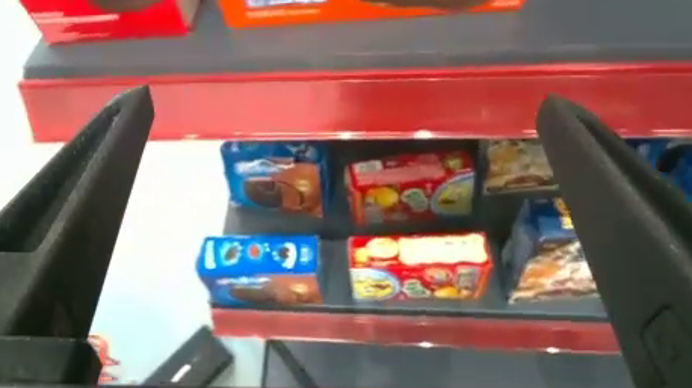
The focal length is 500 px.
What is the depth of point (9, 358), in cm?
6.2
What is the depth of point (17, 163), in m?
1.432
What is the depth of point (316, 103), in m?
0.266
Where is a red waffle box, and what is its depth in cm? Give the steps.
Position in the image: (404, 266)
Edges: (351, 266), (491, 266)
Size in pixels = 491 - 351 = 140 px
Actual size ≈ 14.6 cm
Depth = focal length · actual size / size in pixels = 500 · 14.6 / 140 = 52.1 cm
